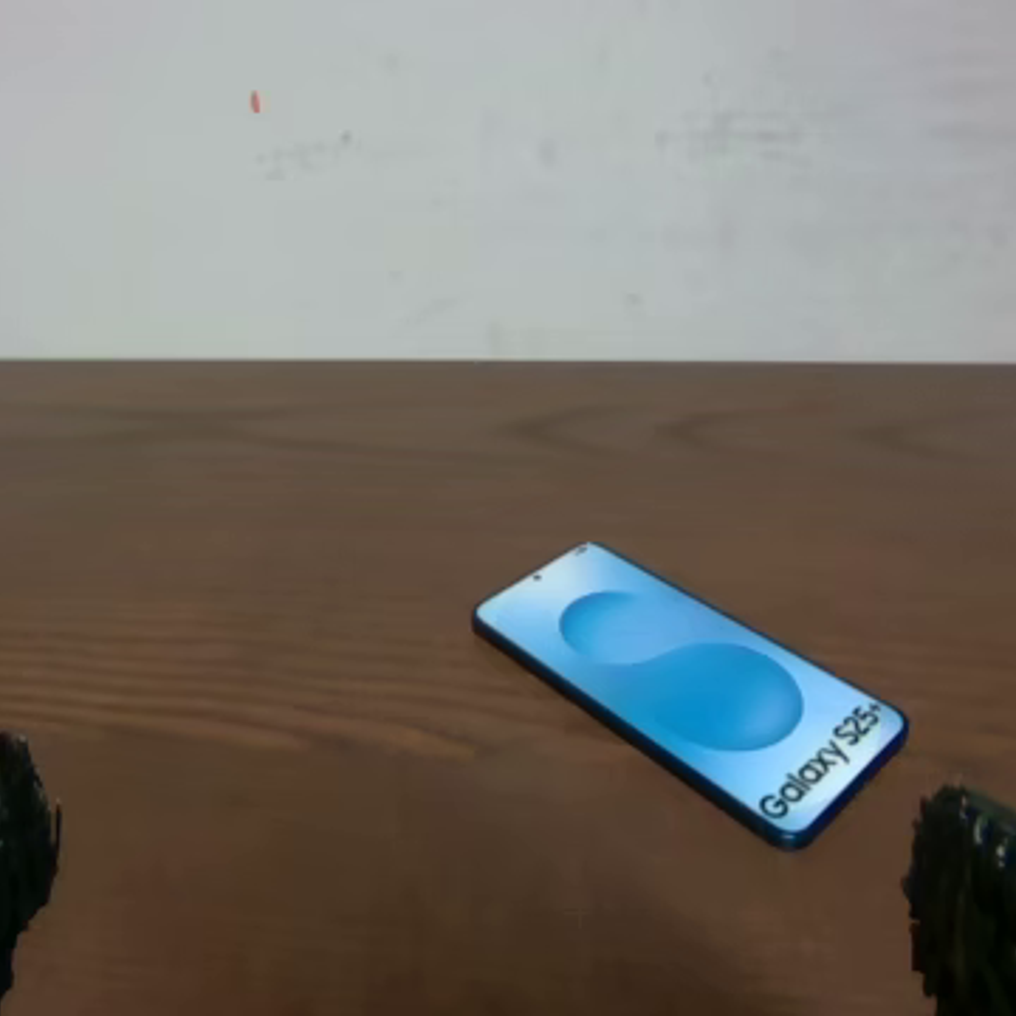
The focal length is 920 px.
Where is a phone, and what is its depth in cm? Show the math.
Position in the image: (729, 706)
Endpoints: (502, 591), (855, 786)
Apparent size = √((855 − 502)² + (786 − 591)²) = 403 px
Real size ≈ 15.6 cm
Distance = focal length × real size ÷ apparent size = 920 × 15.6 ÷ 403 = 35.6 cm
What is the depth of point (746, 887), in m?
0.28
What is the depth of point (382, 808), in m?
0.30
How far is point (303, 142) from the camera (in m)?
0.55
